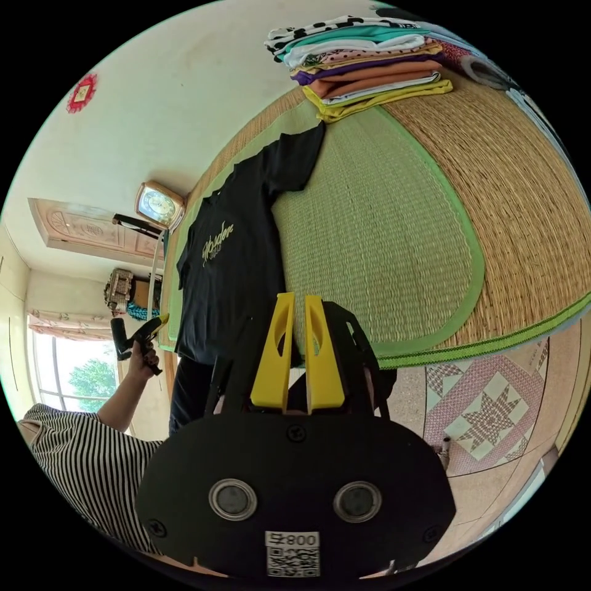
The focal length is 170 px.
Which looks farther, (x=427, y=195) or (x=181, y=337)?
(x=181, y=337)

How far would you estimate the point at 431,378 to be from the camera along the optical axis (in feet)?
1.591

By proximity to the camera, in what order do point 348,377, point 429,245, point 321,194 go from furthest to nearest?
point 321,194 > point 429,245 > point 348,377

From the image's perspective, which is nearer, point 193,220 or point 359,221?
point 359,221

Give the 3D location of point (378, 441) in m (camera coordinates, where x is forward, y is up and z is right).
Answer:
(0.040, -0.045, 0.027)

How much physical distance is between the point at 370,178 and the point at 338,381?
0.252 meters

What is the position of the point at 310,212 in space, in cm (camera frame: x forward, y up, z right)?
(24.8, 13.7, 2.4)

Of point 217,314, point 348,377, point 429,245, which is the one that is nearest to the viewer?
point 348,377

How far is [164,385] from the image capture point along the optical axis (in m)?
2.251

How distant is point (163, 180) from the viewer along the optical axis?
68.4 centimetres

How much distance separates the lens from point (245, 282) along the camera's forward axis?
328 mm

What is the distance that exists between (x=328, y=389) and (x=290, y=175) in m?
0.349

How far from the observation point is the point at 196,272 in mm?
530

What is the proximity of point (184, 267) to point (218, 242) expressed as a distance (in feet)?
0.911

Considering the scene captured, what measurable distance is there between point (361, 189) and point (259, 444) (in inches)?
10.60

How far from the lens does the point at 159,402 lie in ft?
6.825

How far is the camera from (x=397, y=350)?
0.153m

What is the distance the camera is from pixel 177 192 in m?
0.804

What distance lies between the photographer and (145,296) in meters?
1.838

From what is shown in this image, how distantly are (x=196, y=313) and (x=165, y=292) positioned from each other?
65.2cm

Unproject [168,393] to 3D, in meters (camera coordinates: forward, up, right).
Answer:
(2.227, -1.588, -2.181)

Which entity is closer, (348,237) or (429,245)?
(429,245)

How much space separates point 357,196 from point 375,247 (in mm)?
84
